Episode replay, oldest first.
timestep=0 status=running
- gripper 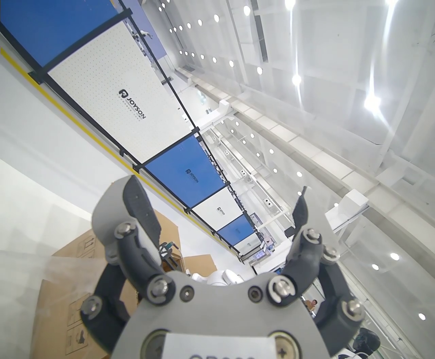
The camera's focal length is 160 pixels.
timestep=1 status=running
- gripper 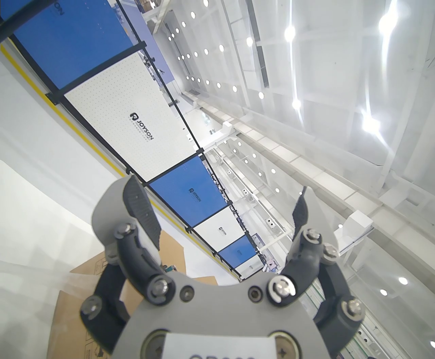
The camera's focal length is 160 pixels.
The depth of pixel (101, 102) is 6 feet.
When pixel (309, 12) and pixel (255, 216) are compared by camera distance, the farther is pixel (255, 216).
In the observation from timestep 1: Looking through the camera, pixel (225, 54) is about 23 feet away.
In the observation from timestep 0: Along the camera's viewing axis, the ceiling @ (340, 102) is 15 feet out.
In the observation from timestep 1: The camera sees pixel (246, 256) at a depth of 17 feet.
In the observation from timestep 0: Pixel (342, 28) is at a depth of 11 feet.
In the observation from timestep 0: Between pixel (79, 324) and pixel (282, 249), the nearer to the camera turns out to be pixel (79, 324).
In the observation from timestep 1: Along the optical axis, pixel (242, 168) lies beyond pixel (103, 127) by 22 feet.
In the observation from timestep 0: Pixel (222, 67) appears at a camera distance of 25 feet.
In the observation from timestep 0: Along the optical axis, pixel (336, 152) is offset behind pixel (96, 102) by 13 feet.
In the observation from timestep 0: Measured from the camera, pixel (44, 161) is 4 feet away.
